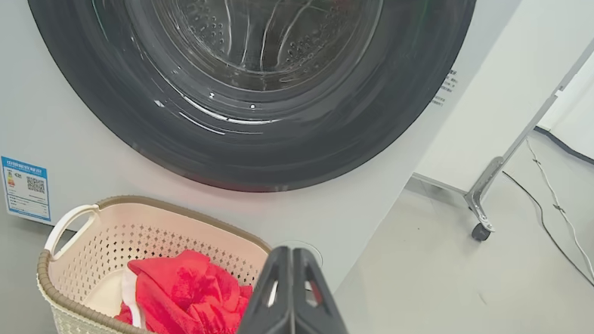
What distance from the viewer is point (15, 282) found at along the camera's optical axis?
1.456ft

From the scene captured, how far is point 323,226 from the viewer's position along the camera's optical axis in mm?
552

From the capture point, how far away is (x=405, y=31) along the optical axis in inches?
15.32

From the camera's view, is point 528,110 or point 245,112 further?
point 528,110

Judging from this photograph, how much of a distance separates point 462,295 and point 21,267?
75.5 centimetres

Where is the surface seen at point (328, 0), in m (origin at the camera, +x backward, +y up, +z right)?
(-0.412, 0.181, 0.034)

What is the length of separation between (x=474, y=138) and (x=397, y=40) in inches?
25.14

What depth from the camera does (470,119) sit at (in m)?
0.92

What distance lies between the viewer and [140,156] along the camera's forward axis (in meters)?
0.48

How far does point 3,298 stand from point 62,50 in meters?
0.31

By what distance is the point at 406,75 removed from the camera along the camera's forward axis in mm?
401

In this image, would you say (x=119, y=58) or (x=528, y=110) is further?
(x=528, y=110)

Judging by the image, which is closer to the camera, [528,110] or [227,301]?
[227,301]

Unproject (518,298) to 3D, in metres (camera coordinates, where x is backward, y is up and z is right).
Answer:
(-0.794, -0.289, 0.485)

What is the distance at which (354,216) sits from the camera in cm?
54.3

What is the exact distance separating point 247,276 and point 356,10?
0.36 m

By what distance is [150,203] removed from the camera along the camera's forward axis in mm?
505

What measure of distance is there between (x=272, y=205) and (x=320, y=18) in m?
0.25

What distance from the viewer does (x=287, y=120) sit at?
432mm

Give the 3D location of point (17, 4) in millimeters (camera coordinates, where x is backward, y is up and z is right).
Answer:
(-365, 166, -285)

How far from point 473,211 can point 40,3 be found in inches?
38.40
